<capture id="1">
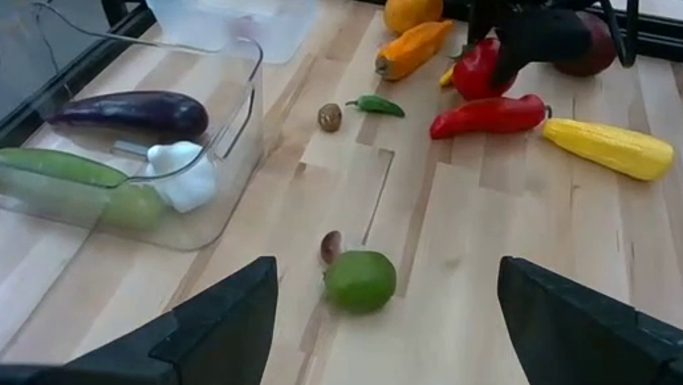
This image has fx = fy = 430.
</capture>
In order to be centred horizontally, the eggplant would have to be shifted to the right.
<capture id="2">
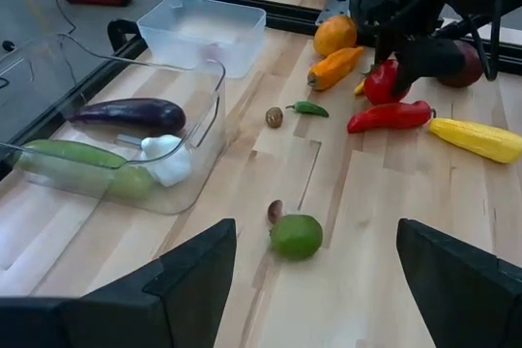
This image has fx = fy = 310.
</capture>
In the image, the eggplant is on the left.
